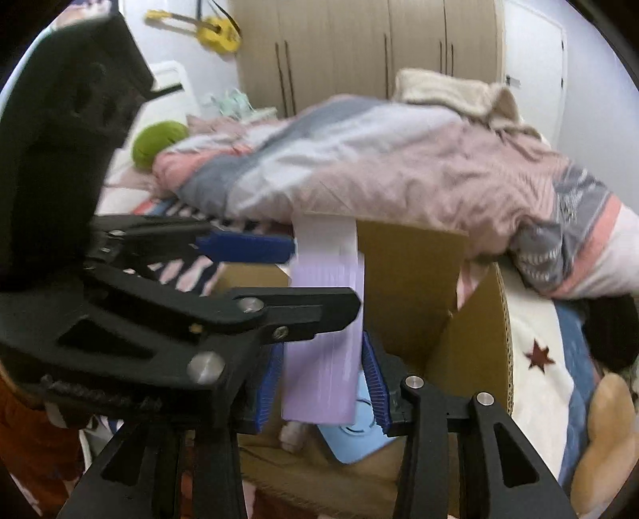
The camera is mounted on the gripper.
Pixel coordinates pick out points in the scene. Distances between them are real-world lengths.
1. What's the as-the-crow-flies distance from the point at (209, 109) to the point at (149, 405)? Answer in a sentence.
The segment joining the point at (209, 109) and the point at (149, 405) has a length of 200.0 cm.
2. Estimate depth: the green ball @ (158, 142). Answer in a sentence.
The estimated depth of the green ball @ (158, 142) from the camera is 62.5 cm.
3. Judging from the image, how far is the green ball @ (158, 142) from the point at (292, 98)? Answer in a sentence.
The distance separating the green ball @ (158, 142) and the point at (292, 98) is roughly 148.5 cm.
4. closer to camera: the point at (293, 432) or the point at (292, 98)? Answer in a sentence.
The nearer to the camera, of the point at (293, 432) and the point at (292, 98), is the point at (293, 432).
